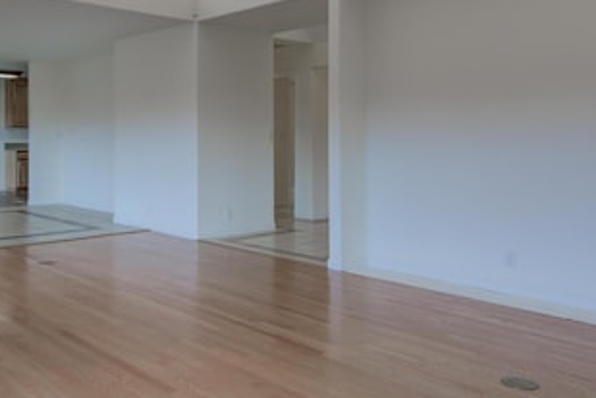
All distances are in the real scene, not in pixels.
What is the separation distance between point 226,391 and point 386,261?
2984 mm

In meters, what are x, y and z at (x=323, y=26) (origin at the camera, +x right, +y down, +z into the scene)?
(0.32, -2.32, 7.99)

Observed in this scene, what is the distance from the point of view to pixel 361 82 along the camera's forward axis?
5.73 metres

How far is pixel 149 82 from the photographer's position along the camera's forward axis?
769cm

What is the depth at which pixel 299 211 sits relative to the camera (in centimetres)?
936

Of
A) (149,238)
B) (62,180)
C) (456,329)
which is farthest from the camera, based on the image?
(62,180)

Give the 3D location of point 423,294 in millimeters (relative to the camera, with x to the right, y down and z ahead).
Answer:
(950, 730, 5084)

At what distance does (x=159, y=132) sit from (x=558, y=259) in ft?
15.8

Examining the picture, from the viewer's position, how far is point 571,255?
468cm

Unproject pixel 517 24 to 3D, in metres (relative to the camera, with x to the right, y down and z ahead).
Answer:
(1.65, -1.35, 4.79)

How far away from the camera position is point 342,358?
11.8 feet

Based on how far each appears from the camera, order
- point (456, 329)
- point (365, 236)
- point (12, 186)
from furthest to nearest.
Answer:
1. point (12, 186)
2. point (365, 236)
3. point (456, 329)

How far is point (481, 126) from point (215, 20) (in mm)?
3436

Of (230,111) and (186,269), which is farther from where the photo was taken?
(230,111)

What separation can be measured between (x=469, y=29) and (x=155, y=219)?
14.9ft

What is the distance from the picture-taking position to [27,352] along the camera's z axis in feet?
11.1

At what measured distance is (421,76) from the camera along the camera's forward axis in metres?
5.38

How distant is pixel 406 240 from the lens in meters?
5.62

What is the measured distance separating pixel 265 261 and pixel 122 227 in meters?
2.72

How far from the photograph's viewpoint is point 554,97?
4.65 metres

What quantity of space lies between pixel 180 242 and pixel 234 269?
1.48 meters

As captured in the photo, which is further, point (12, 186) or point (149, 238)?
point (12, 186)
